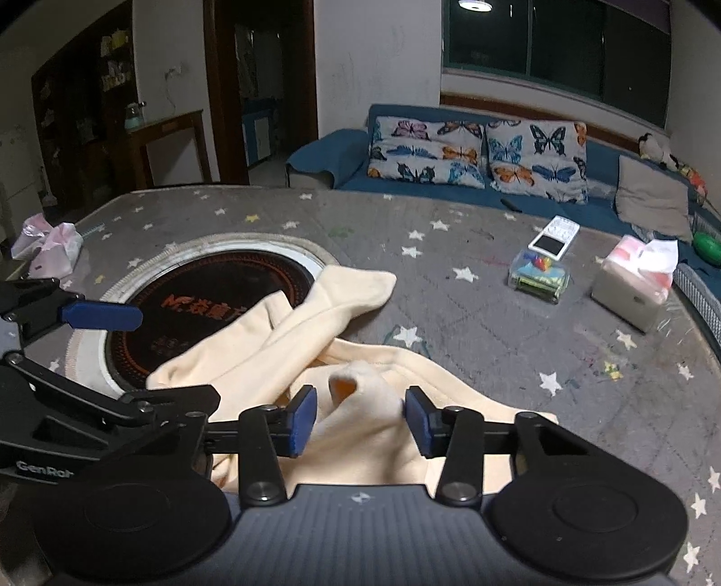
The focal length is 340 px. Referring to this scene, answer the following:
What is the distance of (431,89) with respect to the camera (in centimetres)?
164.1

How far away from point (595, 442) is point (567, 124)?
190.5 cm

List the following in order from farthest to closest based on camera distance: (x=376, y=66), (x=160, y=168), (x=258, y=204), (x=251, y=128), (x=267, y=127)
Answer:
(x=267, y=127) > (x=251, y=128) > (x=160, y=168) > (x=376, y=66) > (x=258, y=204)

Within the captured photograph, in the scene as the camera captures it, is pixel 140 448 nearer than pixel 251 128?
Yes

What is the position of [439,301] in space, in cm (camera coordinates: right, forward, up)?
(7.4, 31.2, 1.0)

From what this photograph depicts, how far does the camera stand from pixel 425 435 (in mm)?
93

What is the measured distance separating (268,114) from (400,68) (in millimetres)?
2035

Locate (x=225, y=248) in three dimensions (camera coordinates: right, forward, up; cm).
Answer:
(-17.7, 40.5, 8.2)

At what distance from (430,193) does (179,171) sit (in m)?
2.115

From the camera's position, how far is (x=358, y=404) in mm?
134

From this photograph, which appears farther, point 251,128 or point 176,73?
point 251,128

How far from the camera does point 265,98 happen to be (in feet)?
9.972

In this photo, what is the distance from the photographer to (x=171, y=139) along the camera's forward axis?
2.076m

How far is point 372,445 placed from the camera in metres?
0.157

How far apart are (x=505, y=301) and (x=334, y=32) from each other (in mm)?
2094

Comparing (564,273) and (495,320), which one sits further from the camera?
(564,273)

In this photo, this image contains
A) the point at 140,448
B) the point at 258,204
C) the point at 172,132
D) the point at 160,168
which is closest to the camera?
the point at 140,448

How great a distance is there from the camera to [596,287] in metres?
0.305

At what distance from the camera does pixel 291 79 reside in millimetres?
3014

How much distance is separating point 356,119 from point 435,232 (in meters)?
1.815

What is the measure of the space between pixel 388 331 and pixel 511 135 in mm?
1745

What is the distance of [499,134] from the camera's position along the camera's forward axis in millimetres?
1522

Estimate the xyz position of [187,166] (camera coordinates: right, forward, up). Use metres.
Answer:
(-1.411, 2.263, 1.182)
